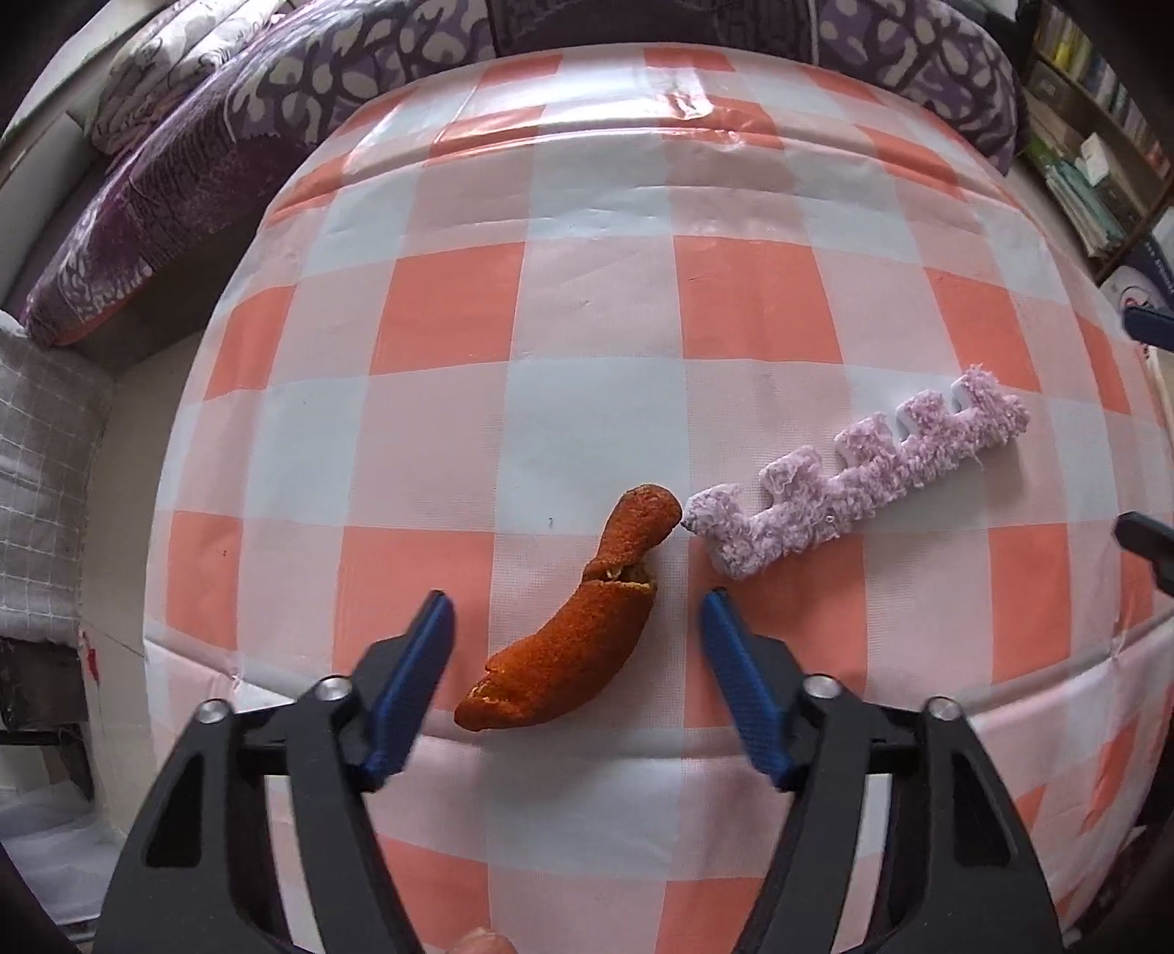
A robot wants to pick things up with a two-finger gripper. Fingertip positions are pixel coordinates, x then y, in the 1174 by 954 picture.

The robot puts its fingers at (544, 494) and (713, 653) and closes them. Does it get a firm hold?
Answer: Yes

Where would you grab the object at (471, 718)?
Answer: [[525, 579], [659, 685]]

